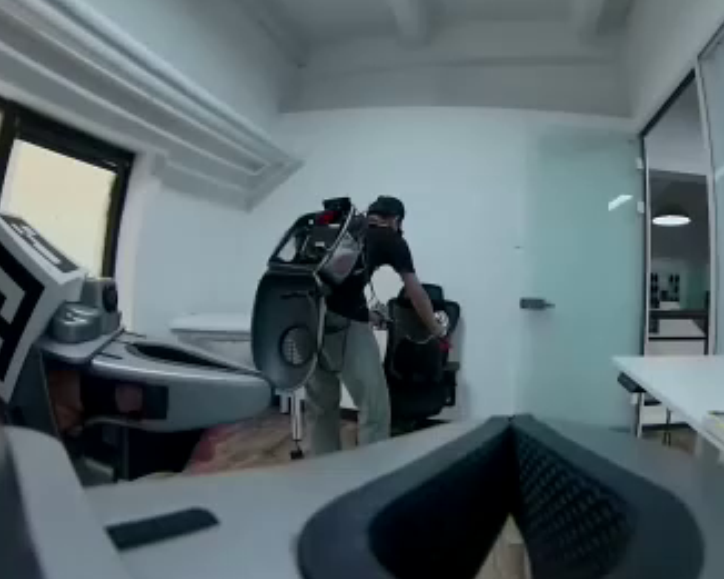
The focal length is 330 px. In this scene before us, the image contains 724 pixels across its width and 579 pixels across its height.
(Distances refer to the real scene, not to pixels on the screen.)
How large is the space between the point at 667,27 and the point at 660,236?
1.60 metres

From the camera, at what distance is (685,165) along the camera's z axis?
1.49 metres

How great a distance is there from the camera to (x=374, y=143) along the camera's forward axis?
239.4 centimetres

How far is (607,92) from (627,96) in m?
0.16

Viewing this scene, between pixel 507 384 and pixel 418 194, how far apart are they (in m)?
1.42

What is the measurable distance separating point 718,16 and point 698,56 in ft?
0.77

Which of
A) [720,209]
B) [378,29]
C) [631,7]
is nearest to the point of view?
[720,209]

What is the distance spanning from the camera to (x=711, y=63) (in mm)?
703

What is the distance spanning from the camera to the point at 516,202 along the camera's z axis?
1.96 metres

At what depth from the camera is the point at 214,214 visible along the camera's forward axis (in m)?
2.66

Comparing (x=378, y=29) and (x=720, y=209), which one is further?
(x=378, y=29)

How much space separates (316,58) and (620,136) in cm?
260.1

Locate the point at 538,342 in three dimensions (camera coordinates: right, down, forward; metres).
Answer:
(1.080, 0.365, 1.913)

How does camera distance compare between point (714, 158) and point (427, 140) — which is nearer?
point (714, 158)

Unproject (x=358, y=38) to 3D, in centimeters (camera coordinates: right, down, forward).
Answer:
(-19.5, -212.1, 257.1)

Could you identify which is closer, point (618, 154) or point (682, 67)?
point (682, 67)

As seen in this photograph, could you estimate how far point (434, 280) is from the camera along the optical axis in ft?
7.20

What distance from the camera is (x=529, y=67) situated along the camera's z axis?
6.310 feet

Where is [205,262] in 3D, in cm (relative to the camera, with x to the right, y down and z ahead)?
(-117.6, -17.8, 264.6)

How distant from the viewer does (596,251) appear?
5.693ft

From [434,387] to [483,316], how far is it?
1.787 ft

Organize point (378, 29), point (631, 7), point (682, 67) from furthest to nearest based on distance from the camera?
point (378, 29) > point (631, 7) > point (682, 67)

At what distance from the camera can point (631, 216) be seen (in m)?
1.62
